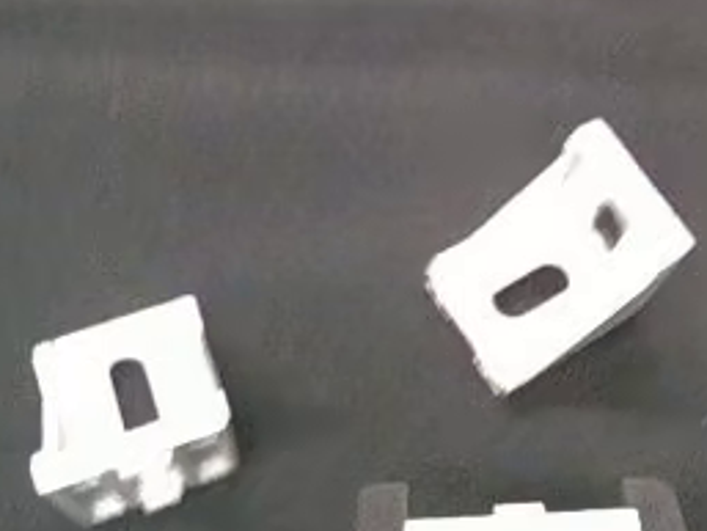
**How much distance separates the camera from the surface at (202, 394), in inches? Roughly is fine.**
About 9 inches.

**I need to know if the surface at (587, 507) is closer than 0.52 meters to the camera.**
Yep.

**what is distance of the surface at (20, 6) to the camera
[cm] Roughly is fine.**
About 28 centimeters.

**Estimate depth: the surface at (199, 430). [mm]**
About 208 millimeters.

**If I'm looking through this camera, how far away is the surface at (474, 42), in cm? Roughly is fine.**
About 28 centimeters.

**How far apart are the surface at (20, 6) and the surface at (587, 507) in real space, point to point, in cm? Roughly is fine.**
About 19 centimeters.

